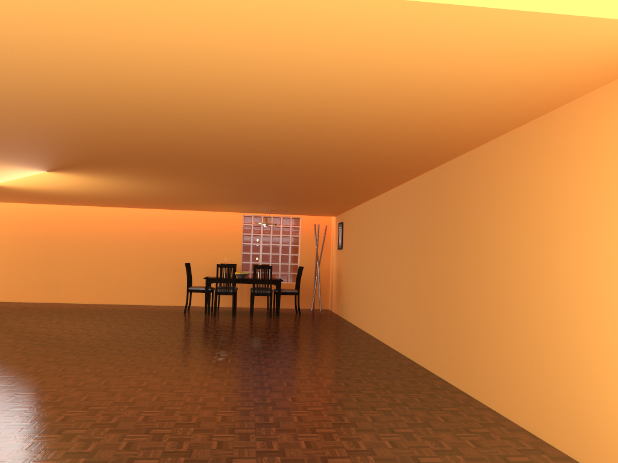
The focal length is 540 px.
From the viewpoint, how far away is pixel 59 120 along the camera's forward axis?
11.0 feet

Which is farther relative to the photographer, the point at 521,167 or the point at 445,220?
the point at 445,220

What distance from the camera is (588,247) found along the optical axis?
2.46m

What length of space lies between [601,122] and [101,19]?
83.7 inches

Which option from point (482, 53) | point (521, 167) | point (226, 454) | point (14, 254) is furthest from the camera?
point (14, 254)

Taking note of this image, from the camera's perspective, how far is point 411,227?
16.9ft

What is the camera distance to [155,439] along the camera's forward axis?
8.46 feet

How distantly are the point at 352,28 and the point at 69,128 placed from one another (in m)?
2.41

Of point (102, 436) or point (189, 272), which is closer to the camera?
point (102, 436)

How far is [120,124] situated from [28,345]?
9.26 feet

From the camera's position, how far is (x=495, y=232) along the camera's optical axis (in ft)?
11.1

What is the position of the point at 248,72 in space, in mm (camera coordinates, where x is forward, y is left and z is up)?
(2383, 267, 708)

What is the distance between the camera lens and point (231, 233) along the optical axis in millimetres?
9912

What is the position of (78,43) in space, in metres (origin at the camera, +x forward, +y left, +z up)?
(2.11, 0.91, 0.74)

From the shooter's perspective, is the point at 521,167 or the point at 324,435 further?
the point at 521,167

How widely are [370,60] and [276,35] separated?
0.43 meters

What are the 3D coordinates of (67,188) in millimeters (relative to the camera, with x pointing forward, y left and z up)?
(6820, 3072, 550)

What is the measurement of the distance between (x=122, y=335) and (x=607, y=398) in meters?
4.95

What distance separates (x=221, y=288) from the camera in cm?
826

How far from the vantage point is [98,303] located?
9.58 metres

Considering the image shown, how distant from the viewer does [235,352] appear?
5048 millimetres

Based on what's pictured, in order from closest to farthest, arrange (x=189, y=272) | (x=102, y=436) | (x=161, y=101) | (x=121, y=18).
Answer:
(x=121, y=18)
(x=102, y=436)
(x=161, y=101)
(x=189, y=272)

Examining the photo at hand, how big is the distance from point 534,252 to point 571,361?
63 centimetres
